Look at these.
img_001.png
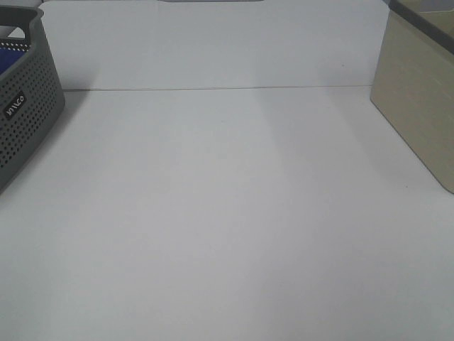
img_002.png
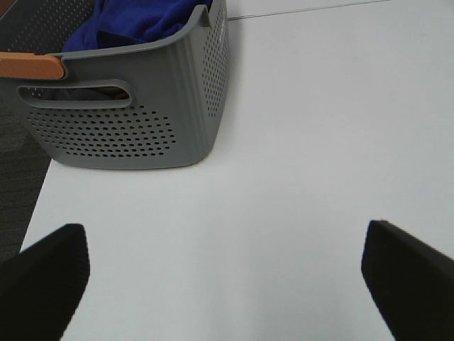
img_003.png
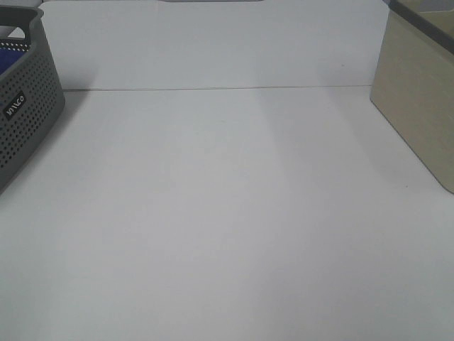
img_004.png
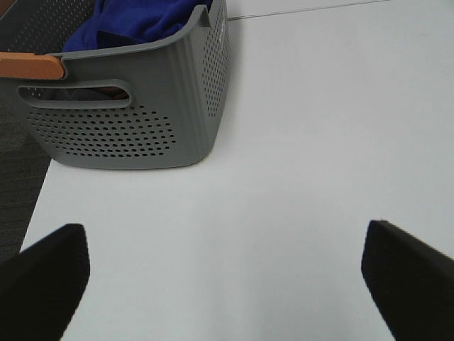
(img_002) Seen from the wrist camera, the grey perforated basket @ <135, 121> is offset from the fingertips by 9.6 cm to the left.
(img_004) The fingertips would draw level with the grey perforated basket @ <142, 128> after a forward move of 28.1 cm.
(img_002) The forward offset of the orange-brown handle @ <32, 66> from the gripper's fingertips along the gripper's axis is 23.0 cm.
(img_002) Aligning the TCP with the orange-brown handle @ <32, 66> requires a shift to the left.
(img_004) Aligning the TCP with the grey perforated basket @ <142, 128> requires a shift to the left.
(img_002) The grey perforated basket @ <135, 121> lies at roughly 38.6 cm from the camera.
